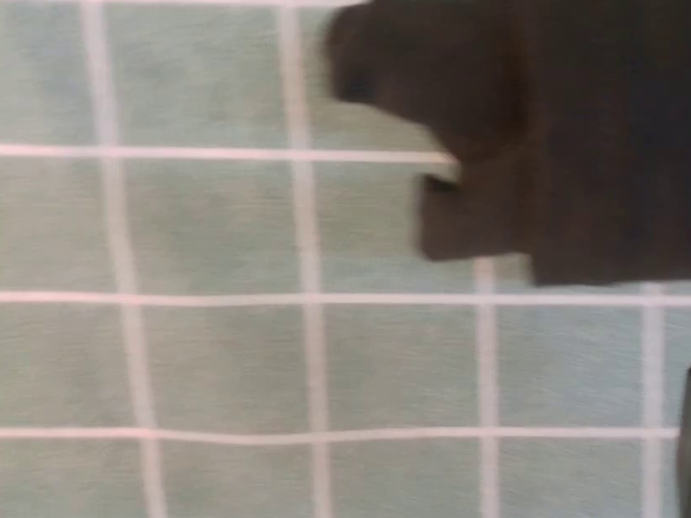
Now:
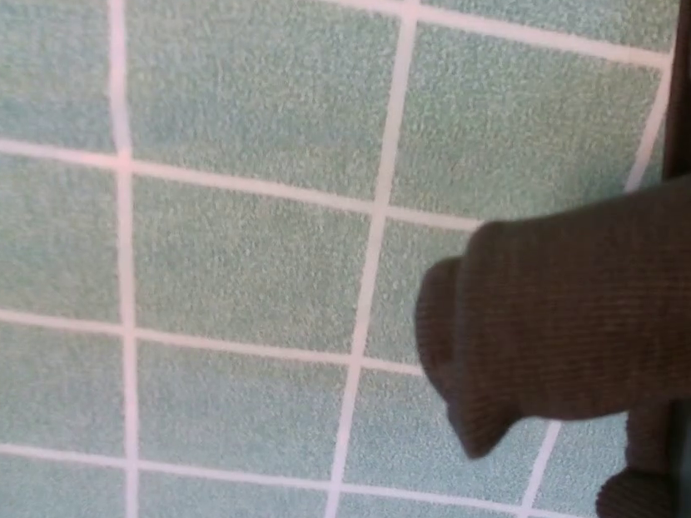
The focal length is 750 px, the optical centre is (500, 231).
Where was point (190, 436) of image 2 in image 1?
out of view
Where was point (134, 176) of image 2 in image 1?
out of view
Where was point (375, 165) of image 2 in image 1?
out of view
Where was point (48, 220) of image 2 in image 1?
out of view
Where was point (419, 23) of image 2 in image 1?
out of view
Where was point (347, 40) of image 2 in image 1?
out of view
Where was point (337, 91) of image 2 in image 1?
out of view
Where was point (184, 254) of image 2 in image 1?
out of view
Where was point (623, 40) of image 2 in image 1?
out of view
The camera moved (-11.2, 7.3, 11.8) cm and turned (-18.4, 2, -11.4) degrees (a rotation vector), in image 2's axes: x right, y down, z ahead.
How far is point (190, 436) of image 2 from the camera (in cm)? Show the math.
Match in image 1: out of view, so can't triangulate
Depth ≈ 17.6 cm
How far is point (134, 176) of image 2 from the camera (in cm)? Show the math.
Match in image 1: out of view, so can't triangulate
Depth ≈ 14.3 cm
